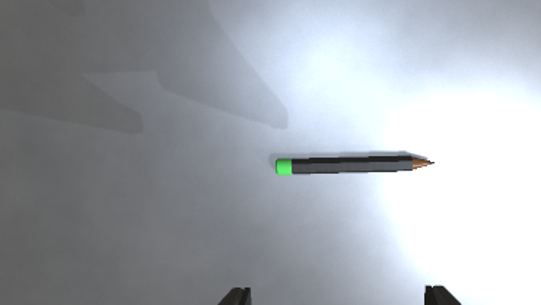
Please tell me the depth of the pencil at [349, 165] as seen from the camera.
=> 25.3 centimeters.
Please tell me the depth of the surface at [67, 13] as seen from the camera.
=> 25.9 centimeters.
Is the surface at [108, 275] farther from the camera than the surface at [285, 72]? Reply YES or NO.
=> YES.
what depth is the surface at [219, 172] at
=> 27.1 centimeters.
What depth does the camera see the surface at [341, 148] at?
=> 26.0 centimeters.
